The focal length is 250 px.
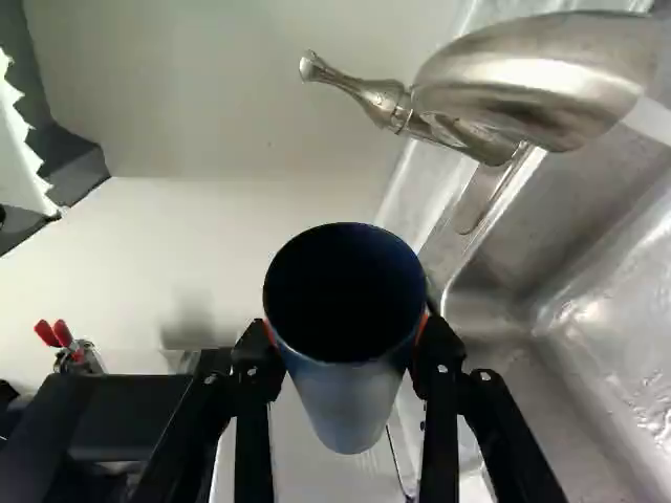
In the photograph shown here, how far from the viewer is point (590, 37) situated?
0.08m

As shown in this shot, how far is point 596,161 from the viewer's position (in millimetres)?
286

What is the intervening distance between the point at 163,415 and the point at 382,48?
2.140ft

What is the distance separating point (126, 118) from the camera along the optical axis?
1.080 ft

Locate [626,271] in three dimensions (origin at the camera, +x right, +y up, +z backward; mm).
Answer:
(399, -16, -345)

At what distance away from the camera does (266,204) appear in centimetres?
43.8

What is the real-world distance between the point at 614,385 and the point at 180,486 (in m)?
0.52

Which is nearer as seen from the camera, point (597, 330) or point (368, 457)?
point (597, 330)

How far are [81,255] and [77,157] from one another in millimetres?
236

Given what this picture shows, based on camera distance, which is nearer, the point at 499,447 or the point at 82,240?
the point at 499,447

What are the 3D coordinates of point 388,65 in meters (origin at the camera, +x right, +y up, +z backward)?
(0.058, 0.262, -0.334)

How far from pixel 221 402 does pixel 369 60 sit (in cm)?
40.2

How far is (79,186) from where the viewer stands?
30.8cm

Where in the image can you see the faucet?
(535,79)

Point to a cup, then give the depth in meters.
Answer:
[351, 407], 0.115 meters

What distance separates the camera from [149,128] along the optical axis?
13.40 inches

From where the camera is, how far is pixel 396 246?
12.7 centimetres

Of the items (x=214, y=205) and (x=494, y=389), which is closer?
(x=494, y=389)

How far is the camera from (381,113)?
26.8cm
